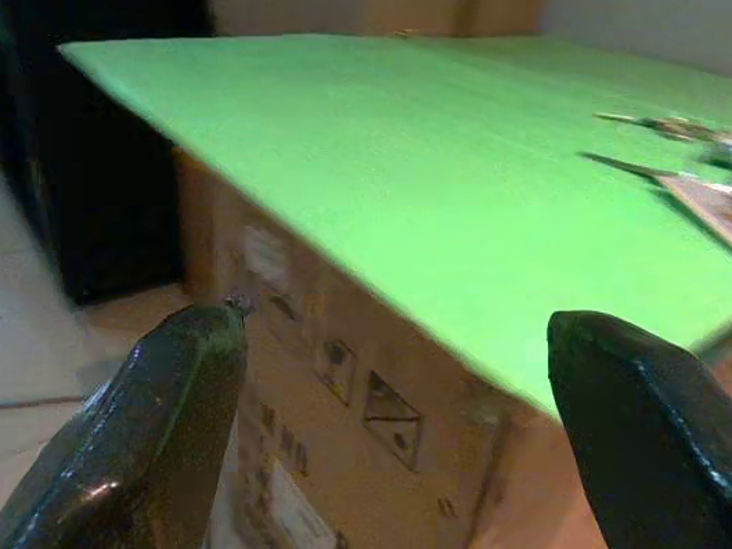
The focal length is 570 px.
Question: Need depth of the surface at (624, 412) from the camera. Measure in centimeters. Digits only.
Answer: 7.5

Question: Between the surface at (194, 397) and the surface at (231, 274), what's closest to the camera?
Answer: surface at (194, 397)

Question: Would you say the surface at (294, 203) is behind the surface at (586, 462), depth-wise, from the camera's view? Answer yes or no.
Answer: yes

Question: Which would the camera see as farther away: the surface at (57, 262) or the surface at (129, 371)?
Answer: surface at (57, 262)

